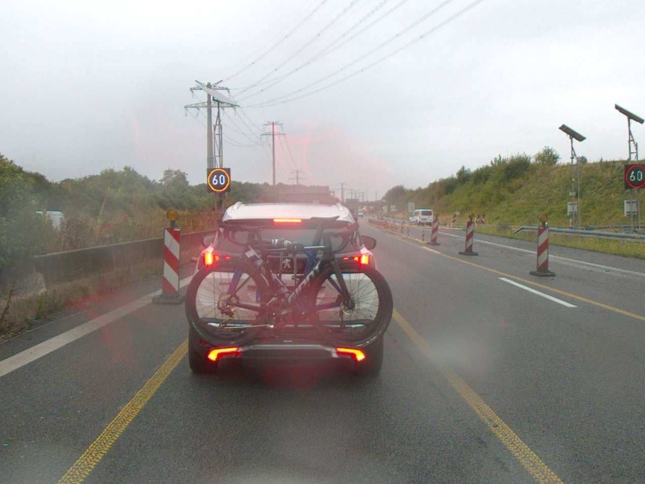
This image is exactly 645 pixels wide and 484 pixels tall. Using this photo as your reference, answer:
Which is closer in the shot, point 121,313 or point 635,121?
point 121,313

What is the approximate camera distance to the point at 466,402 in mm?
6701

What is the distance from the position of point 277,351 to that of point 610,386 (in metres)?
3.11

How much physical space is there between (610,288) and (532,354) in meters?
8.66

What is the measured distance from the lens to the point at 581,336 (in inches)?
408

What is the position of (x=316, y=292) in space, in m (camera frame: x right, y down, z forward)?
(-0.05, 0.38, 6.56)

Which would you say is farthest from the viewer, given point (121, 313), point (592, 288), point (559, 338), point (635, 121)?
point (635, 121)

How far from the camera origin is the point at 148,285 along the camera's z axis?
16707 millimetres

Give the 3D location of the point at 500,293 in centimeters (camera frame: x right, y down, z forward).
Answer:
(339, 93, 1570)

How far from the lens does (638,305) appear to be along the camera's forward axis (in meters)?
14.0

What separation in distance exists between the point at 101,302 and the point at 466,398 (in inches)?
325

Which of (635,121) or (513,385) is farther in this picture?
(635,121)

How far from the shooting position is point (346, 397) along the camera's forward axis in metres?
6.43

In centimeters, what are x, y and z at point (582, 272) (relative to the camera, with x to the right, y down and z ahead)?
(672, 74, 2136)

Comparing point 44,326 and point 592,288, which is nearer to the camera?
point 44,326

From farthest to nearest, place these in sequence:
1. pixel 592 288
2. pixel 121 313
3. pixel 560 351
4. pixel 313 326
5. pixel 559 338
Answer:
1. pixel 592 288
2. pixel 121 313
3. pixel 559 338
4. pixel 560 351
5. pixel 313 326

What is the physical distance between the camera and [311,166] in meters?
6.52

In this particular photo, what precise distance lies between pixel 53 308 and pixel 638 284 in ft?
40.8

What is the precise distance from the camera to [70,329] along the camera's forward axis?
10475 millimetres

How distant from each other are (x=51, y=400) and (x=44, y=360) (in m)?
1.80

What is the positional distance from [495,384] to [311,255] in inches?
81.9

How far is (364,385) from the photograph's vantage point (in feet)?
21.2

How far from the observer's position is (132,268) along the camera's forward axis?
1654 centimetres
